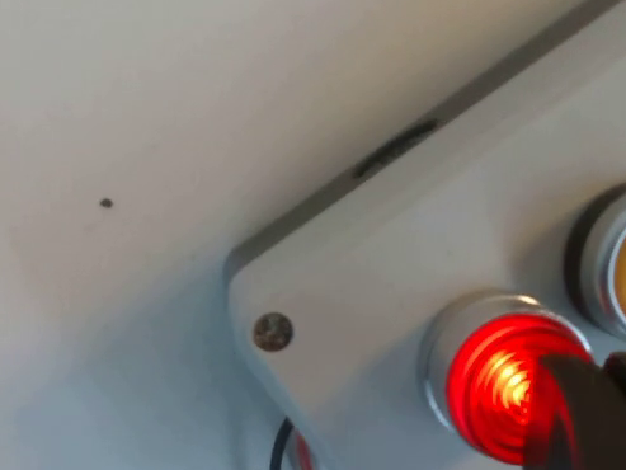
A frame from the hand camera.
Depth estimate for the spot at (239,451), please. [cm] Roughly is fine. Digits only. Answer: 20
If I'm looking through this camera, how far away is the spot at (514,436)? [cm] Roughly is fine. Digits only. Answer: 12
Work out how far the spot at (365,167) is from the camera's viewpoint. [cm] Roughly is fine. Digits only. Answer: 20
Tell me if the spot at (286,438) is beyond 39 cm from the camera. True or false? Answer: False
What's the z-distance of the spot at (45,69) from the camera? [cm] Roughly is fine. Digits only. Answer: 19
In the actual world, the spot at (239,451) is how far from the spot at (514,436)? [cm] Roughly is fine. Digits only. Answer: 10
